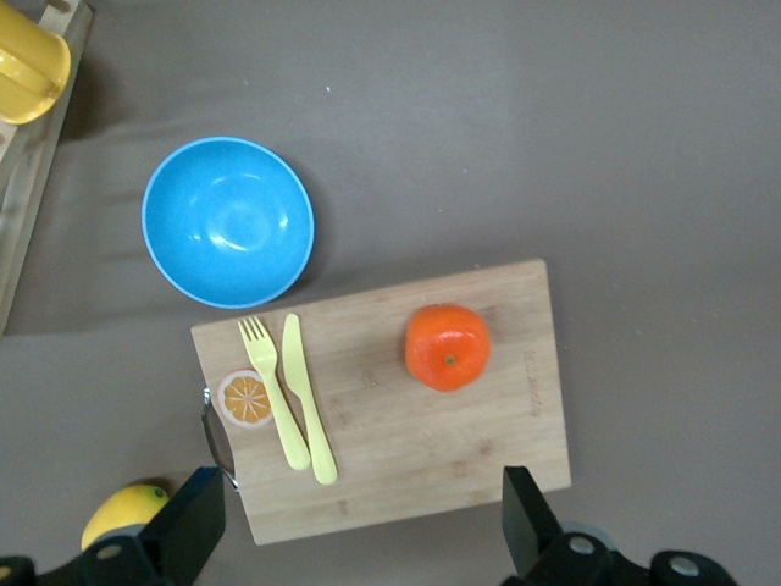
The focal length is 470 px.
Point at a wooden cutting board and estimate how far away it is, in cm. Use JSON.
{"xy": [391, 453], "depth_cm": 46.4}
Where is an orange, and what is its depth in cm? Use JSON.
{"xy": [448, 348], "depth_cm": 38.6}
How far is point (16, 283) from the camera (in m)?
0.43
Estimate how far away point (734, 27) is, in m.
0.41
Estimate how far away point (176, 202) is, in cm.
38.5
